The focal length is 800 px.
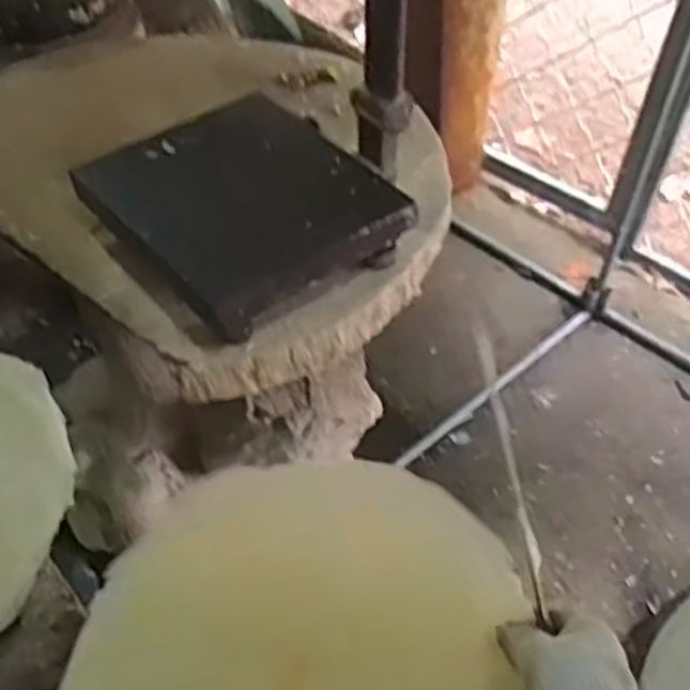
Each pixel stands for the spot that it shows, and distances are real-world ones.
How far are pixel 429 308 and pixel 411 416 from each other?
32.2 centimetres

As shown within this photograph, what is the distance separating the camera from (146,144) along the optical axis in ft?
3.885

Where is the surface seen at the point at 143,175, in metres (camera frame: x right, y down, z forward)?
(-0.264, -0.210, 1.129)

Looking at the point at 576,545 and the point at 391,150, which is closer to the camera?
the point at 391,150

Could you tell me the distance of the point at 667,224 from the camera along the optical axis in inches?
103.54

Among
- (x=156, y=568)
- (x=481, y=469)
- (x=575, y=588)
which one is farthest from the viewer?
(x=481, y=469)

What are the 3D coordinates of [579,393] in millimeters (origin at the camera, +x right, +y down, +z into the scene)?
(575, 128, 1990)

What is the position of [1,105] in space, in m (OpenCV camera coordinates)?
(-0.527, -0.351, 1.344)

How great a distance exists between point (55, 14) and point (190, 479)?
0.859 m

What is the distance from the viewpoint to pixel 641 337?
2145 millimetres

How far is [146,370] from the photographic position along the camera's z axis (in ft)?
4.471

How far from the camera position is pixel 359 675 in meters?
0.717

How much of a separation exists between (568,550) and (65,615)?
1.112m

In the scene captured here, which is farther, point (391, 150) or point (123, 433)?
point (123, 433)

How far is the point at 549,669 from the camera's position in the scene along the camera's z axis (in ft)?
1.698

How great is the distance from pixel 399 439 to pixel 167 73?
0.936m

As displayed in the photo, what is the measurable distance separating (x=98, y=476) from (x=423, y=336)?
3.023ft

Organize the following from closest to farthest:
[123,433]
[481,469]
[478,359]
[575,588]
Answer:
[123,433]
[575,588]
[481,469]
[478,359]

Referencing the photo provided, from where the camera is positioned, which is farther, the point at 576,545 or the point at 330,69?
the point at 576,545

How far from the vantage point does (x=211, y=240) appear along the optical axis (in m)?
1.031

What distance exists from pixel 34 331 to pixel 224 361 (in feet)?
4.753

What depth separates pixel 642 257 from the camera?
2.383 metres

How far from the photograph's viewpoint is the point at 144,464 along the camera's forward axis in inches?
53.75
